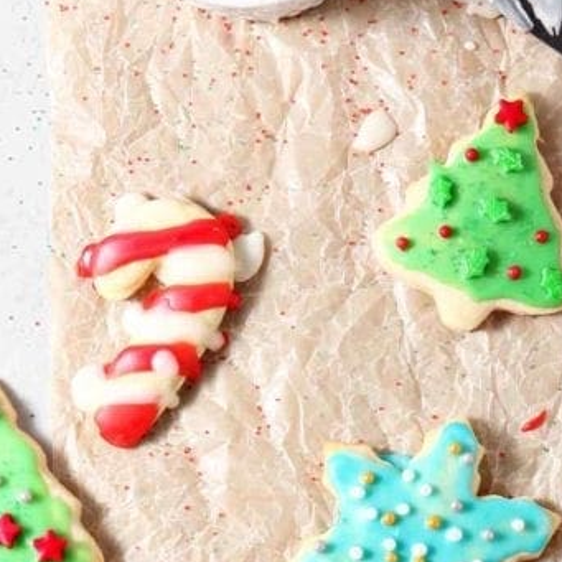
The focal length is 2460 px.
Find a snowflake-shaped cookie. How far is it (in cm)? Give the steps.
Pixel: (421, 547)
Endpoints: (307, 544), (539, 554)
Apparent size = sqrt((539 - 307)^2 + (554 - 544)^2) = 232 px
True size ≈ 7.1 cm
Depth = focal length * true size / apparent size = 2460 * 7.1 / 232 = 75.3 cm
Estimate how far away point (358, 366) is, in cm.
76.2
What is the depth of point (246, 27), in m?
0.758
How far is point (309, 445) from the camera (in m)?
0.761
